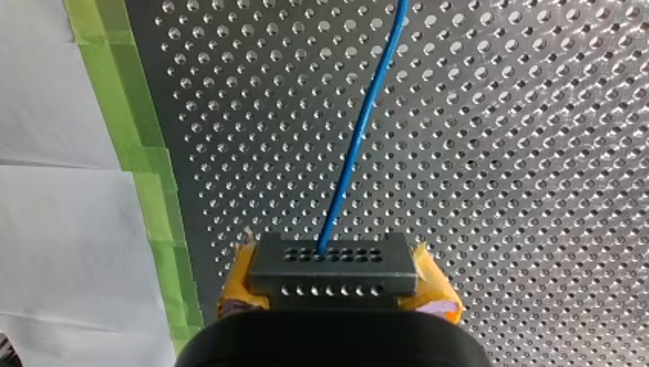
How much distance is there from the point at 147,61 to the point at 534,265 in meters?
0.399

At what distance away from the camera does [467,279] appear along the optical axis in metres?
0.471

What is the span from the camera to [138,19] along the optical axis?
36.4cm

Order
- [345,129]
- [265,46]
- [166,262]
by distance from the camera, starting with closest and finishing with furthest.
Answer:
[265,46] → [345,129] → [166,262]

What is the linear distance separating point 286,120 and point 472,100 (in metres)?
0.153

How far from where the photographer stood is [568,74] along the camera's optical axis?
0.353m

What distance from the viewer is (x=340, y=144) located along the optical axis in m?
0.403

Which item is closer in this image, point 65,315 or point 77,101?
point 77,101

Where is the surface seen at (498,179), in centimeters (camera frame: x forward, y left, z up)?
(40.5, -15.0, 1.5)

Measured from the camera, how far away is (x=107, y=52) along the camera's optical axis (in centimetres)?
38.1

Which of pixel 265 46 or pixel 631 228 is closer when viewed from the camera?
pixel 265 46

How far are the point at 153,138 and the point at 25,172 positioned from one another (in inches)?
5.93

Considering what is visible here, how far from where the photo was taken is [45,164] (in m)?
0.450

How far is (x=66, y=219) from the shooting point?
19.20 inches

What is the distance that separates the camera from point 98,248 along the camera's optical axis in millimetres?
505

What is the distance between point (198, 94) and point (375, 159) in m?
0.164

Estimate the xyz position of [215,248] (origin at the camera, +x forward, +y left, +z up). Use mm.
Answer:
(480, 116, -54)

